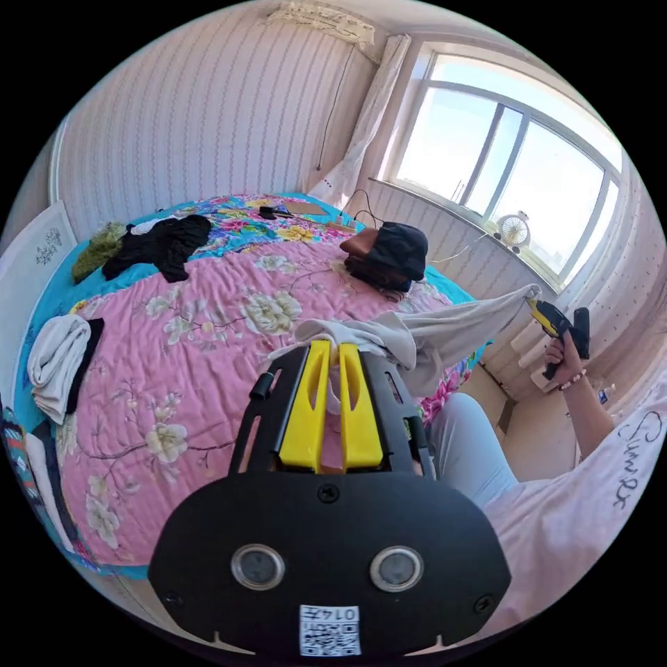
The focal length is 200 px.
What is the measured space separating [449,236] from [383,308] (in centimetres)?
130.7

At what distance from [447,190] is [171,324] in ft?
7.251

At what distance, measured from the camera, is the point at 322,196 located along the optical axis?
173.0 cm

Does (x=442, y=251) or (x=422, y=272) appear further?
(x=442, y=251)

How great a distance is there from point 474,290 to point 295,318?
5.178 feet

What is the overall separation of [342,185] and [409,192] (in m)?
0.716

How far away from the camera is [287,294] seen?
2.089 feet

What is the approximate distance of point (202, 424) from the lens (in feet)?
1.066

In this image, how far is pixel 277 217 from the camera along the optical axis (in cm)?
112.1

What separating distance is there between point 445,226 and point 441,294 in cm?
96.7

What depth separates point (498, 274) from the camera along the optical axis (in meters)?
1.192

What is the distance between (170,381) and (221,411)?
155 millimetres

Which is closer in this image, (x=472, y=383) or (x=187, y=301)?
(x=187, y=301)

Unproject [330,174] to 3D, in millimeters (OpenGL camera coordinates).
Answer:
(-73, 1702, -1600)

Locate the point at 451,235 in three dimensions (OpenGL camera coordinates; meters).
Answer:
(0.983, 0.888, -1.373)

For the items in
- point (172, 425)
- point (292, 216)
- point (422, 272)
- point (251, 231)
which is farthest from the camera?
point (292, 216)

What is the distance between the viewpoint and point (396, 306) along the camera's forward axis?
735 mm

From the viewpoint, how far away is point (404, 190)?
1508 mm

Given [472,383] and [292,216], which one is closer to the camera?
[292,216]

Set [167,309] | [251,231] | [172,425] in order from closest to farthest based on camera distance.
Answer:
[172,425], [167,309], [251,231]

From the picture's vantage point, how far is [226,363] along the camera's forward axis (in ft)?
1.428

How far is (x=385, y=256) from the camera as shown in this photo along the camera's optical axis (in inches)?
28.74

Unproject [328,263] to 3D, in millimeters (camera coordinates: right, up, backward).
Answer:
(-37, 331, -818)
